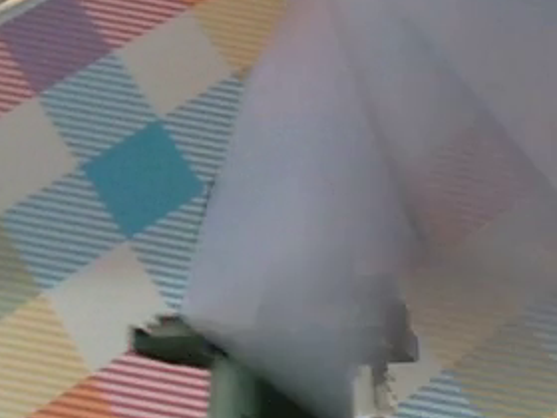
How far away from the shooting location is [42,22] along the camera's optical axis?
79.6 cm

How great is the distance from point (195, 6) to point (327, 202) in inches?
22.15

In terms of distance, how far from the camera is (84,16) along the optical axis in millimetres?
798

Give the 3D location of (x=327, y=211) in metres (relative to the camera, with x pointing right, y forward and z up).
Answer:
(0.018, 0.286, -0.001)

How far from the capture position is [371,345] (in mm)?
277

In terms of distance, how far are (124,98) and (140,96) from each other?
0.051ft

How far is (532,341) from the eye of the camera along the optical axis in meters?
0.70

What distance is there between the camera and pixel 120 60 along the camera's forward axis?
785 mm

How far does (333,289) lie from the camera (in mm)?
272

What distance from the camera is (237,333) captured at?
27.7cm

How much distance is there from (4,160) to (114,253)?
14.2 centimetres

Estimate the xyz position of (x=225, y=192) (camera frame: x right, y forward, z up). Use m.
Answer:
(-0.020, 0.305, 0.007)

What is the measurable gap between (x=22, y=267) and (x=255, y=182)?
19.15 inches

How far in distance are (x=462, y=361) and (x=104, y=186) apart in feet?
1.21

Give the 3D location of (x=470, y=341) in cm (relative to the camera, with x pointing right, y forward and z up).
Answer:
(17.4, 70.4, -11.9)

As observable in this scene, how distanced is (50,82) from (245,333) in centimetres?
56.9

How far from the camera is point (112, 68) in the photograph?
2.566 feet

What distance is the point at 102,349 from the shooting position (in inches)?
27.78
